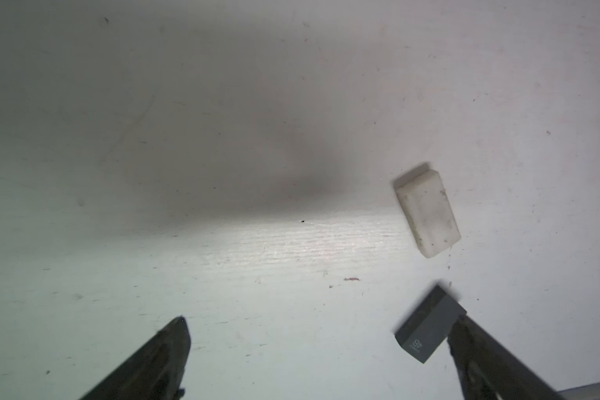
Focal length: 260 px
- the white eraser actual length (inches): 1.9
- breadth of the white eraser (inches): 1.0
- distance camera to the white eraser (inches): 5.9
